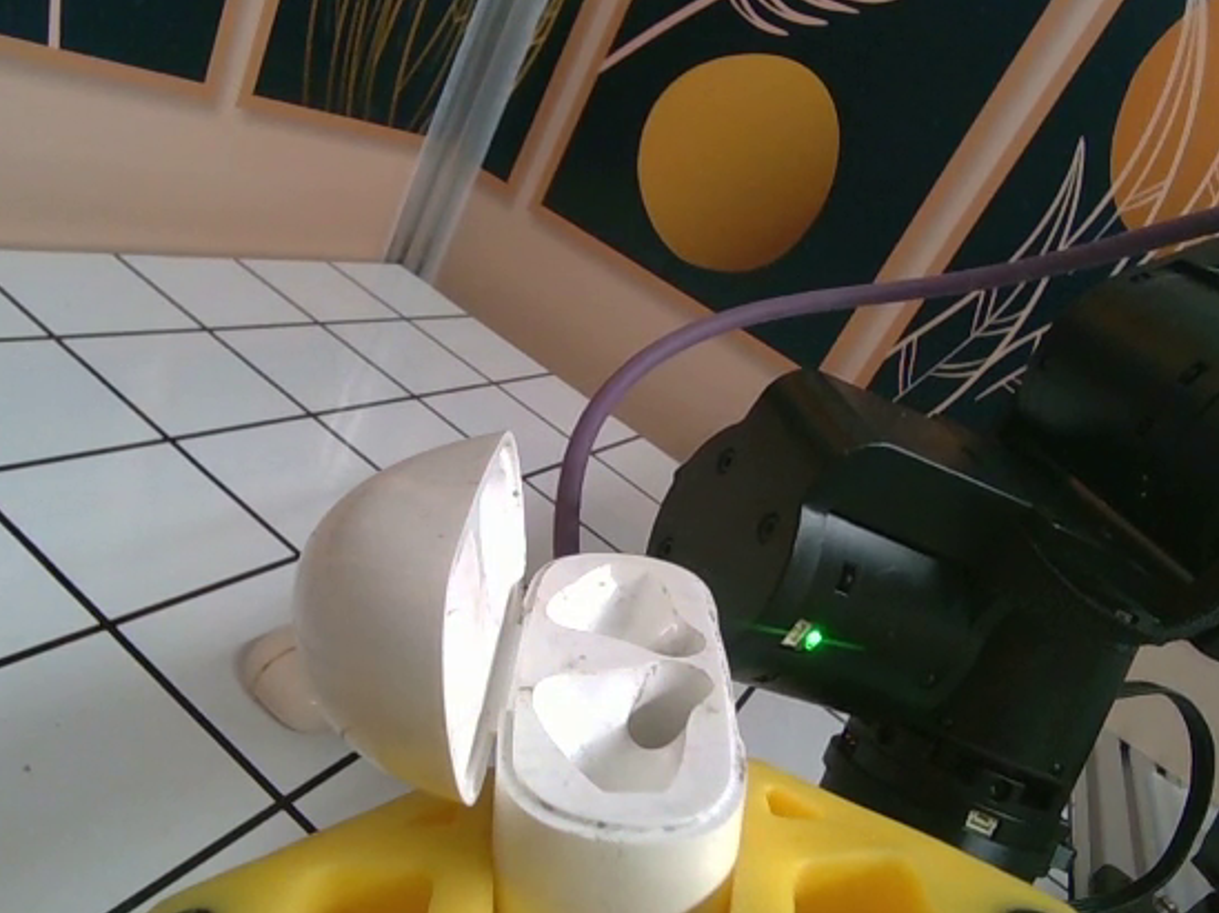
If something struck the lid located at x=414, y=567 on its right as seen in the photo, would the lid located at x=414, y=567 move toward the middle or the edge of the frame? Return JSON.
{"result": "the edge"}
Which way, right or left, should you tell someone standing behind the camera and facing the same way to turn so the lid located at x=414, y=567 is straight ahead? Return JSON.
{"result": "left"}
